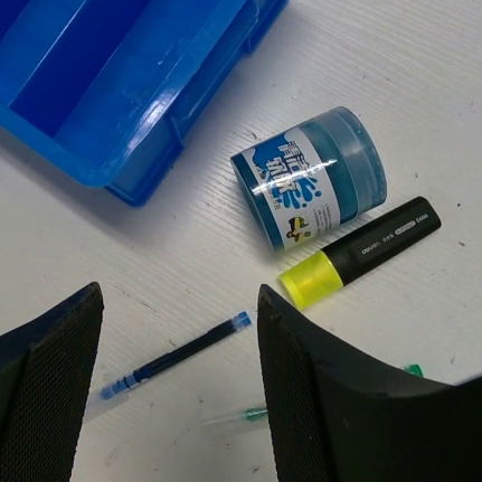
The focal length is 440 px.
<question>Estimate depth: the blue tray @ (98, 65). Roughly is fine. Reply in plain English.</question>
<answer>The depth is 0.31 metres.</answer>
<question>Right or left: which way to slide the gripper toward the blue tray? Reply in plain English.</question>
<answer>From what I can see, left.</answer>
